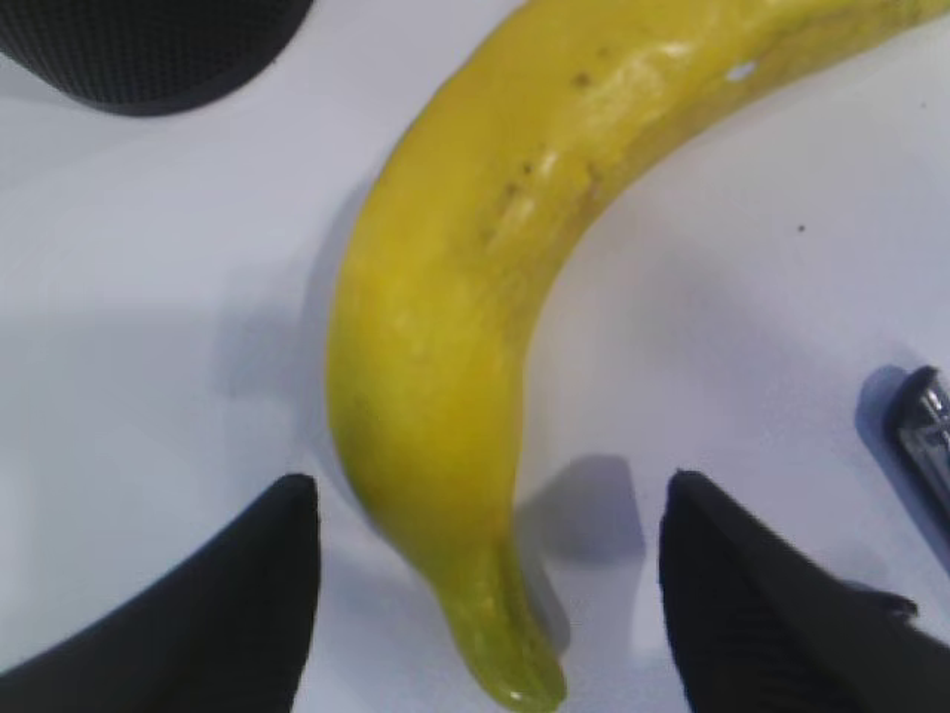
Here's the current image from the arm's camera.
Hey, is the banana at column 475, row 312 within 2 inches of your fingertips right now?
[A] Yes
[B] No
[A]
